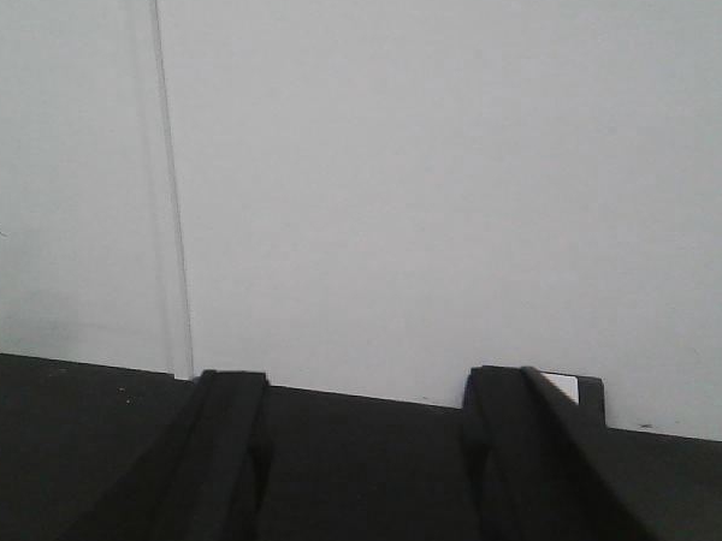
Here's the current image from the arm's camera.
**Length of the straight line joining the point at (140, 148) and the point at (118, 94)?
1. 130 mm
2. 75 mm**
2

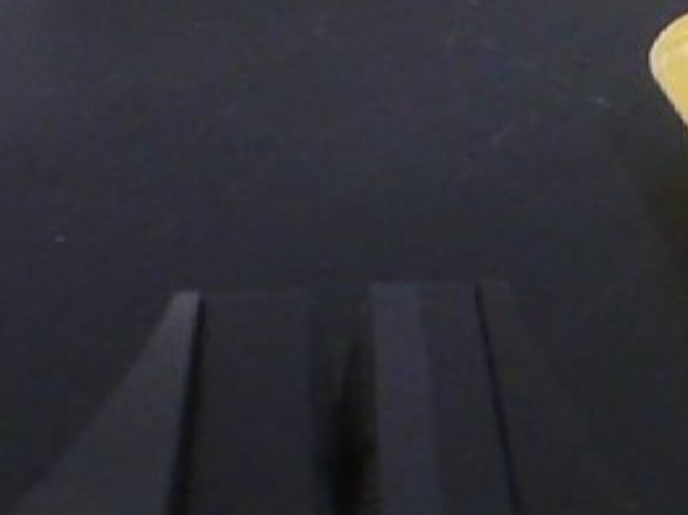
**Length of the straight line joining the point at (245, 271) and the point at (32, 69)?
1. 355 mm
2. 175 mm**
2

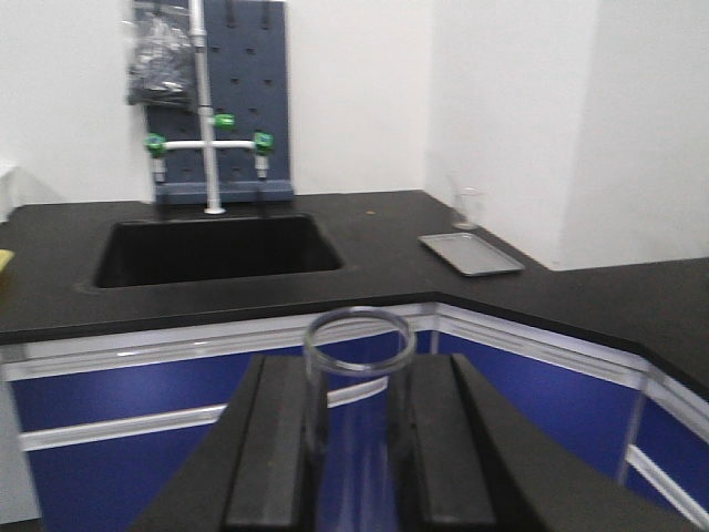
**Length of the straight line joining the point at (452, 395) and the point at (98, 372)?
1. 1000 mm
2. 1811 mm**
1

